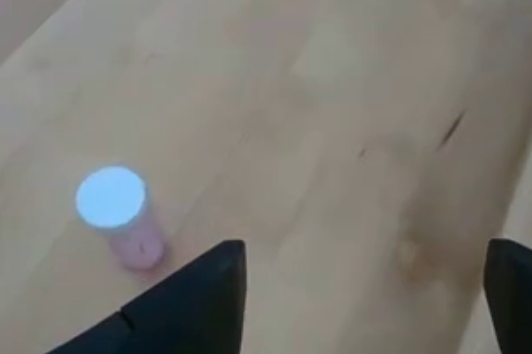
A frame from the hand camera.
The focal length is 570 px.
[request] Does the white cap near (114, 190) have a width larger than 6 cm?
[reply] no
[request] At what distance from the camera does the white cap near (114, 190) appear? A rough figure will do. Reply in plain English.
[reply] The white cap near (114, 190) is at a depth of 9 in.
